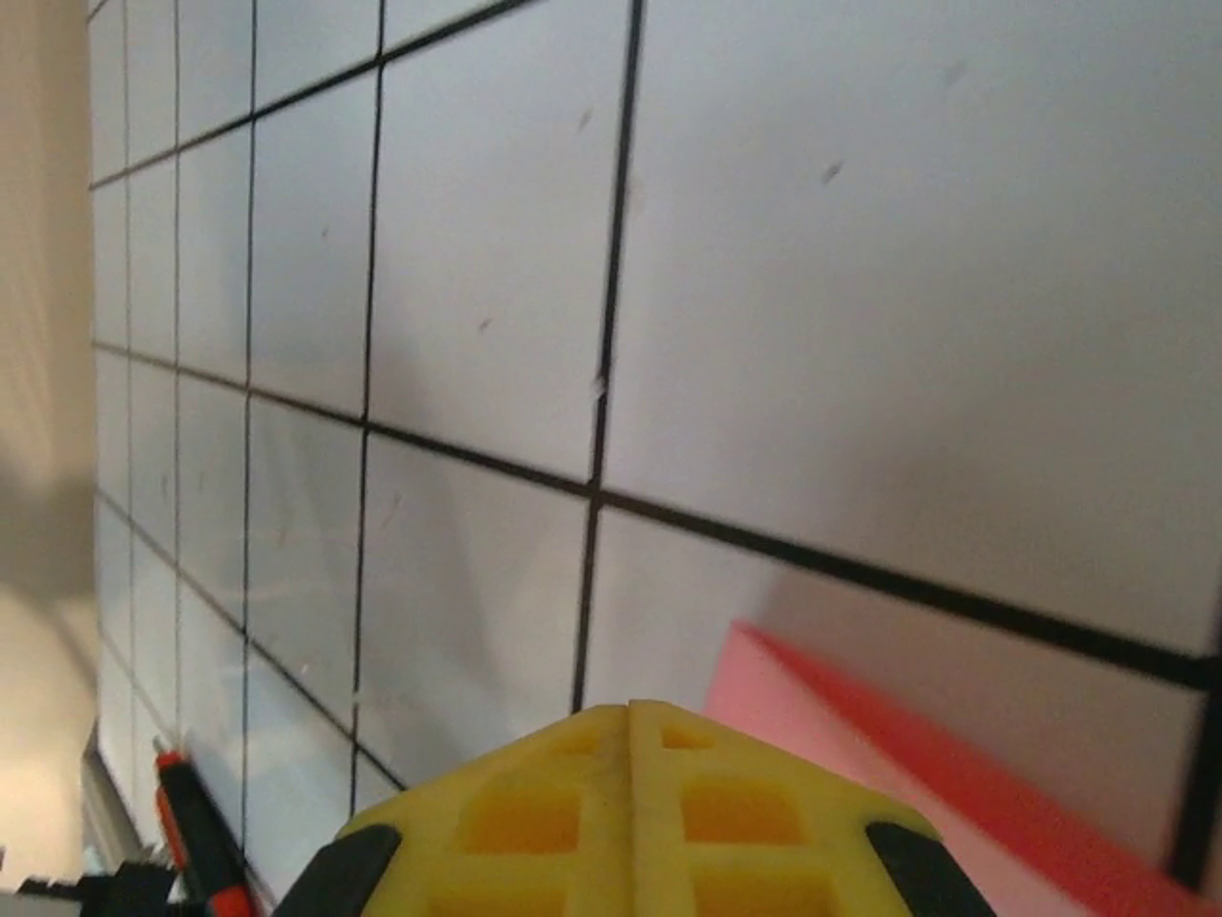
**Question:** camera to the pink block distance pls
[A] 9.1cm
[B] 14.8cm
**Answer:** A

